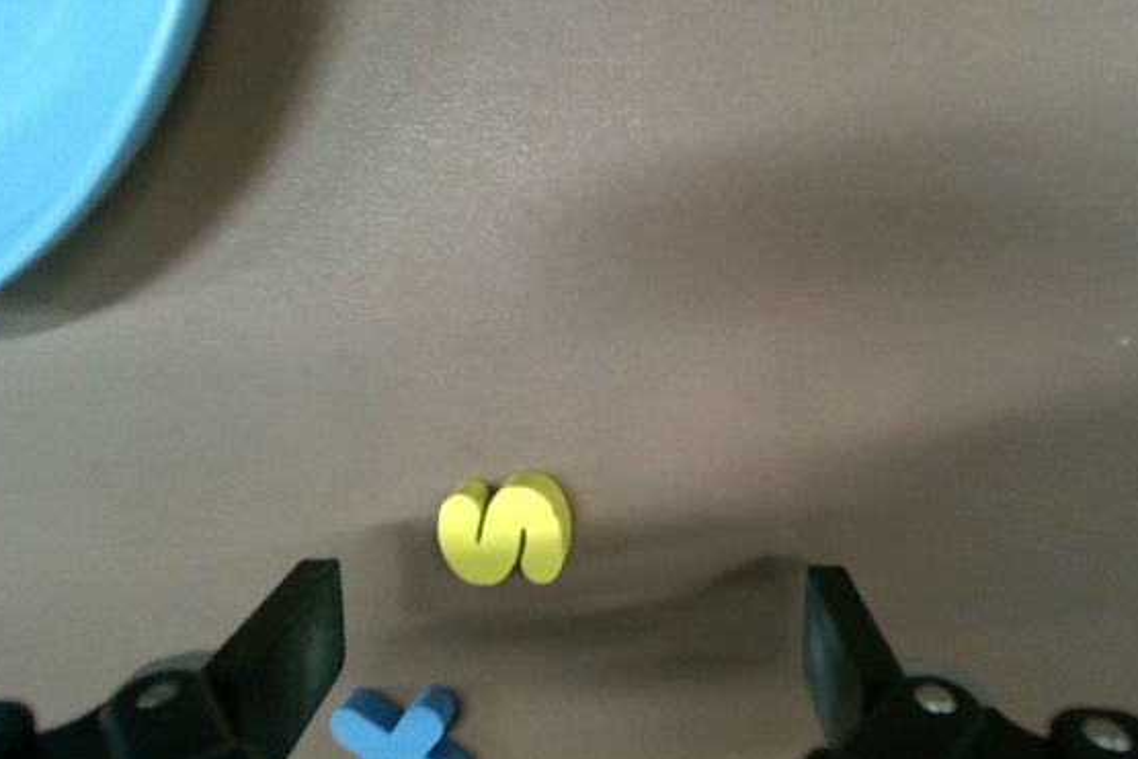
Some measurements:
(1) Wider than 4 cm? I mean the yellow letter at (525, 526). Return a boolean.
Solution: False
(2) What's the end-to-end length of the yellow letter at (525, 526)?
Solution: About 2.6 cm, I think.
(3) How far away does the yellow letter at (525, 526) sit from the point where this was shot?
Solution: Estimated at 14.9 cm.
